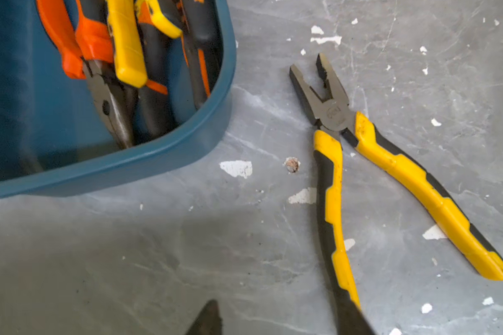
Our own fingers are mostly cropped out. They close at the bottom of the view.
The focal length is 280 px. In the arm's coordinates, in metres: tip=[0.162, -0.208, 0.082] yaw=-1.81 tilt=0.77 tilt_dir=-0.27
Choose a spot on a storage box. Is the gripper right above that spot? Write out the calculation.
Storage box: pixel (53, 179)
Spot straight below the gripper: (272, 287)
Offset right in the image ≈ -0.088 m
Offset up in the image ≈ 0.045 m
Image right, in the arm's axes = (cos(yaw), sin(yaw)) = (cos(-1.81), sin(-1.81)) = (-0.237, -0.972)
Image up, in the arm's axes = (-sin(yaw), cos(yaw)) = (0.972, -0.237)
Move = offset right · image right + offset up · image up = -0.088 · (-0.237, -0.972) + 0.045 · (0.972, -0.237) = (0.065, 0.075) m
Target = tip + move = (0.162, -0.208) + (0.065, 0.075) = (0.227, -0.133) m
Length of the move = √(0.065² + 0.075²) = 0.099 m
Lined up (within 0.02 m)? 0.099 ≥ 0.02, so no
